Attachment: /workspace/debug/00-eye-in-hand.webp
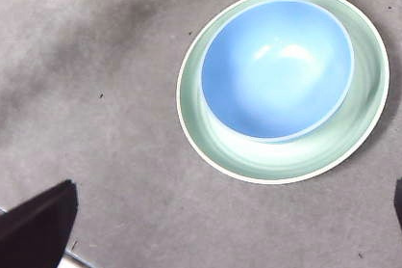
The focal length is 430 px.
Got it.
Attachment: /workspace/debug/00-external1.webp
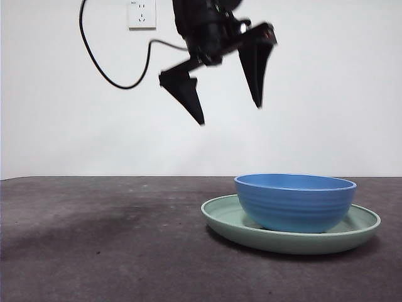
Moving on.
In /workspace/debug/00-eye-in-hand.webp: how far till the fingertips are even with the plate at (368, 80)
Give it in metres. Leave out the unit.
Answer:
0.268
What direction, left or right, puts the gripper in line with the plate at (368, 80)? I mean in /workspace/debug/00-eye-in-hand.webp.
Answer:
right
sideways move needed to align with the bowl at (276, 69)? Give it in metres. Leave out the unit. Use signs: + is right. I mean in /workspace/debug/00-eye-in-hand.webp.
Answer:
0.041
